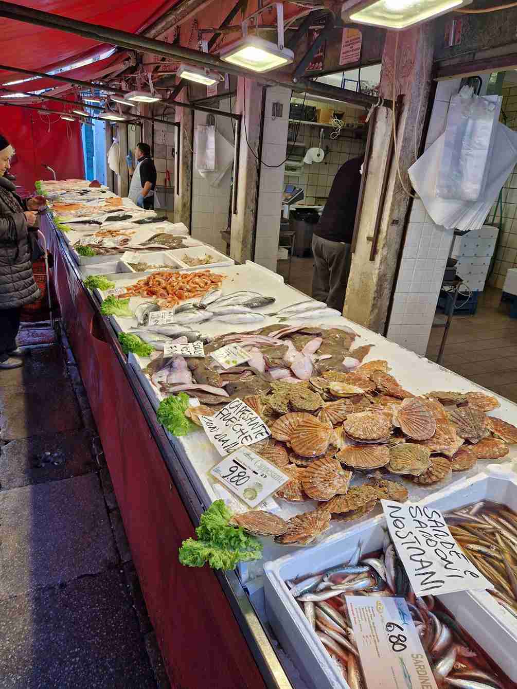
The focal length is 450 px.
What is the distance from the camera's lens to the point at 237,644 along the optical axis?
112 centimetres

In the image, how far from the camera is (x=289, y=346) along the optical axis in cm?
234

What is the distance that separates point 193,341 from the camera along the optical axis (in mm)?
2361

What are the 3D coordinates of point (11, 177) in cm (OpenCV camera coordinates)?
(-278, -188, 501)

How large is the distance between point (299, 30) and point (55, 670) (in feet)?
16.0

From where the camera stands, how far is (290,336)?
251 centimetres

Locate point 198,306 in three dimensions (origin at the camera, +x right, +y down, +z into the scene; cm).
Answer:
(-39, -24, 286)

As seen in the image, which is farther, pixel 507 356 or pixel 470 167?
pixel 507 356

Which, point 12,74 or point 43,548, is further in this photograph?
point 12,74

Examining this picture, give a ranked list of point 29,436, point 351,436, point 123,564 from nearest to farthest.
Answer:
point 351,436, point 123,564, point 29,436

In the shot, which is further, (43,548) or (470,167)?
(470,167)

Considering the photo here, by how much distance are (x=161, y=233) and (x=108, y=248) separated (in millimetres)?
945

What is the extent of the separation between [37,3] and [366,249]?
331cm

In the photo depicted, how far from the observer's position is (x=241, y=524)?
120 cm

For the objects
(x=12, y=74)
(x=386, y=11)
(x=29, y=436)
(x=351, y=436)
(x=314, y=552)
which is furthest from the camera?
(x=12, y=74)

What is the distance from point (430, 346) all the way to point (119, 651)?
194 inches

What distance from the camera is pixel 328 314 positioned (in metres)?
2.89

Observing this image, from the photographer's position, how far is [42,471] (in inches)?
123

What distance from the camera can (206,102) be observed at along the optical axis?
858cm

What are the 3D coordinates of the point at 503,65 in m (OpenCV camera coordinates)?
(1.70, -1.94, 3.10)

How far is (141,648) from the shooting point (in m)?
2.04

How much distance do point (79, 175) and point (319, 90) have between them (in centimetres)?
1673

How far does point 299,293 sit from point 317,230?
2028 millimetres
